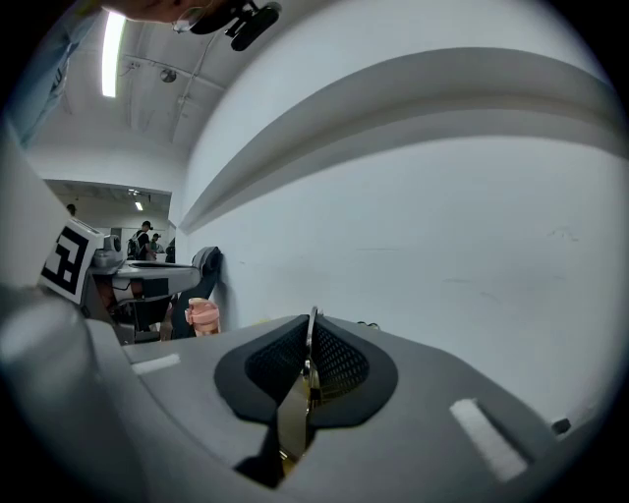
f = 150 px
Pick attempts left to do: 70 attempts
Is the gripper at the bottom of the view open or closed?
It looks closed.
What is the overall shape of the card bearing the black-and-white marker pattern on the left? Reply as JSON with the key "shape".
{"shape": "square"}
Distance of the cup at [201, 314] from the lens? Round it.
33 cm.
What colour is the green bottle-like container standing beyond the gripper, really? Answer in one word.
Pink
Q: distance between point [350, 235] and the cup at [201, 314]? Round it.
47 cm.
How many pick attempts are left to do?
There are 70 attempts left to do.
